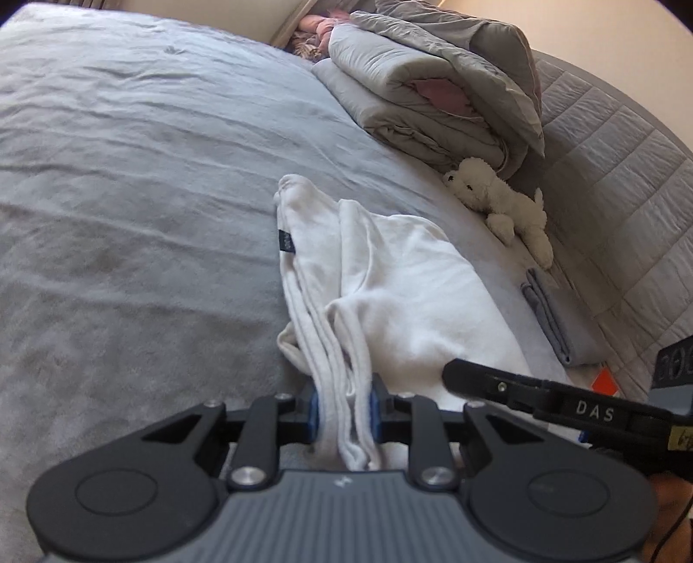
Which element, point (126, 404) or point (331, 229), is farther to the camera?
point (331, 229)

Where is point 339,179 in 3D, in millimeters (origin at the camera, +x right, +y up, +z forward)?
(-2, 154, 379)

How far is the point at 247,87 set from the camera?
0.48 meters

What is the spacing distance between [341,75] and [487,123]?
1.391 feet

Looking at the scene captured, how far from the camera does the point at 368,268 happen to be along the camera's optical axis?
205 mm

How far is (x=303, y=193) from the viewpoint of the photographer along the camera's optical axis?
23.8 cm

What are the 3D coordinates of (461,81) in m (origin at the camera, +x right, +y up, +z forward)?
(0.271, 0.508, 0.569)

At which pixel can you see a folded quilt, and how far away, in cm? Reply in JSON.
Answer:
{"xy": [433, 90], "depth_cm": 58.4}

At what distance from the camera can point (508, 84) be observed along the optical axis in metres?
0.51

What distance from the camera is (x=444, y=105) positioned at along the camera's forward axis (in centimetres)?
60.8

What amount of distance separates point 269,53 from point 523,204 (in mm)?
954

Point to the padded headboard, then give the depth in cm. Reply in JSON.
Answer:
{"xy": [607, 182], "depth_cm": 63.1}

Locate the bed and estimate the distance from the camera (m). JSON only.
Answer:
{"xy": [129, 173], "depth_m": 0.198}

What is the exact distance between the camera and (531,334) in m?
0.42

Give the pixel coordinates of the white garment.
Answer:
(390,277)

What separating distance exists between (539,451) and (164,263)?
0.20 meters

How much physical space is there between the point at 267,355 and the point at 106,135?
10.07 inches

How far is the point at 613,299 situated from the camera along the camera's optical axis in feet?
1.95

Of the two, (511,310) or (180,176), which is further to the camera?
(511,310)

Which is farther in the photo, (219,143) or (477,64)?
(477,64)

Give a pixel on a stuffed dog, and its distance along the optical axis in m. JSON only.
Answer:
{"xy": [504, 203], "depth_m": 0.619}

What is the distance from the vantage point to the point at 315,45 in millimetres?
1388
